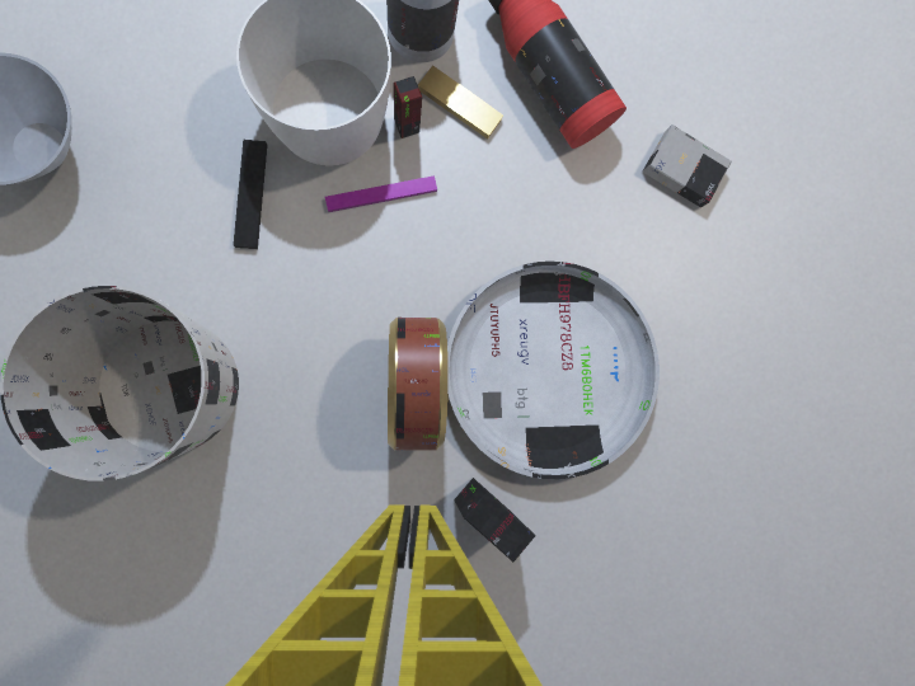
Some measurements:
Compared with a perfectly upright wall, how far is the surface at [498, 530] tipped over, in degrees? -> 90
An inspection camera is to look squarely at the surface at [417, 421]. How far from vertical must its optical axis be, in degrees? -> 33
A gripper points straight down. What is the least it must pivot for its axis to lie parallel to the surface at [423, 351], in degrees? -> 65
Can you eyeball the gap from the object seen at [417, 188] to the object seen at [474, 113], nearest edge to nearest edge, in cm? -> 5
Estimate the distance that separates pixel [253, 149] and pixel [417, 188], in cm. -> 12
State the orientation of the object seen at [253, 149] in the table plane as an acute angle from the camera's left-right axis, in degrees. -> 87
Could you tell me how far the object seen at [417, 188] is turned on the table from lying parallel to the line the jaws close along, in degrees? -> 13
